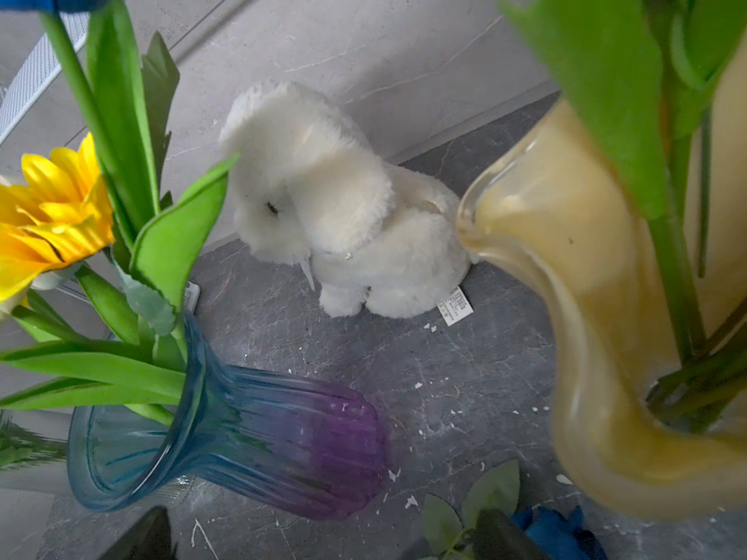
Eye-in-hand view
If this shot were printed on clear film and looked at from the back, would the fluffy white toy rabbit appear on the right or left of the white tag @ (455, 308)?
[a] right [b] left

a

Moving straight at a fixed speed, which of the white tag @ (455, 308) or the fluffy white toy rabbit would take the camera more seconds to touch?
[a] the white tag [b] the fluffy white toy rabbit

a

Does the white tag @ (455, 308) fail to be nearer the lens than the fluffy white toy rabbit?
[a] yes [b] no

a

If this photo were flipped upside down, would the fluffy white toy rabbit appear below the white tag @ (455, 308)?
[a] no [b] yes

b

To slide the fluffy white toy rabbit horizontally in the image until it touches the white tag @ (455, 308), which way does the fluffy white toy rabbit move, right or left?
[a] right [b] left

a

